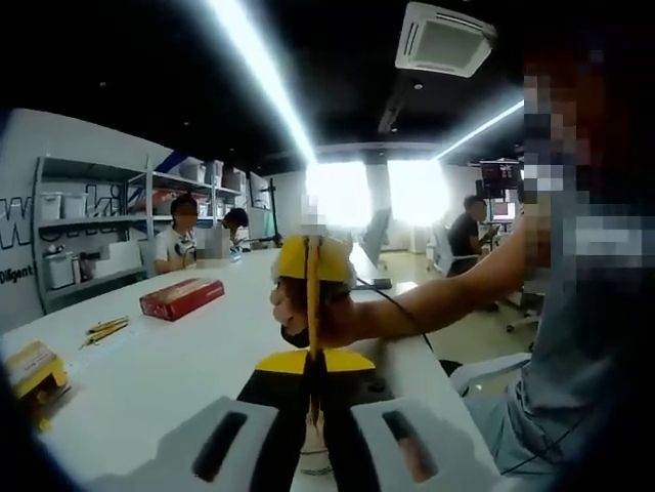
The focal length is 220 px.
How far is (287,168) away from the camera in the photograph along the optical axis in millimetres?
4967

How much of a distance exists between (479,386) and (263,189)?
7.566 ft

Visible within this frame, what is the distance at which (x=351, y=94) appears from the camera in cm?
272.6

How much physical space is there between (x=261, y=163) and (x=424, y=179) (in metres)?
3.98

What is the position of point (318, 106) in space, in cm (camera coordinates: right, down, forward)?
(-7.4, -237.5, 303.9)

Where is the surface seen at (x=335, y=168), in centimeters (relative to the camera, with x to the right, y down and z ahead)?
(27.9, -188.2, 483.6)

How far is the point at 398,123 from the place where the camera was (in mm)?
3610

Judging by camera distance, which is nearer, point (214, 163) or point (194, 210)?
point (194, 210)

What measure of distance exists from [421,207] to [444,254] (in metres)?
3.15

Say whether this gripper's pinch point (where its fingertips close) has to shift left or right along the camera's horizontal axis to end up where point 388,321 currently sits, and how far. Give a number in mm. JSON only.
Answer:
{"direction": "right", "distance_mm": 103}

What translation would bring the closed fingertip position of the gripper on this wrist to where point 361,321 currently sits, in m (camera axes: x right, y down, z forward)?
(0.058, 0.054, 0.173)

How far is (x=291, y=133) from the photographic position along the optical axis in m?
3.93

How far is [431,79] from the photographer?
2.00 m

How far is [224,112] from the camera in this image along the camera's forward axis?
8.540 feet

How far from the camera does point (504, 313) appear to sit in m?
1.59

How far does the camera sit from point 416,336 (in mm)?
319

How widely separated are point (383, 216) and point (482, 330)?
4.771 feet

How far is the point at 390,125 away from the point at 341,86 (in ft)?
5.28

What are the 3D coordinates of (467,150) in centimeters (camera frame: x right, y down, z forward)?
(362.9, -248.4, 413.3)

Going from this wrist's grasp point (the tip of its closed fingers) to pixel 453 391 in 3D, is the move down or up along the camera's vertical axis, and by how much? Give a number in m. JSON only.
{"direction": "down", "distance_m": 0.114}

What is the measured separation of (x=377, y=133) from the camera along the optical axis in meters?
4.12

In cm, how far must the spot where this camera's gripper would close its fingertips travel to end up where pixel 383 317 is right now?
21.6

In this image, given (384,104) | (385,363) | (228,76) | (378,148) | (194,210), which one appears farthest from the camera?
(378,148)

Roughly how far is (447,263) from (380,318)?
6.096ft

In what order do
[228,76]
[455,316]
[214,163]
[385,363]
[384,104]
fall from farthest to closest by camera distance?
[214,163] → [384,104] → [228,76] → [455,316] → [385,363]

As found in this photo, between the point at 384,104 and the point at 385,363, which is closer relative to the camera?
the point at 385,363

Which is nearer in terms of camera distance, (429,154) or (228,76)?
(228,76)
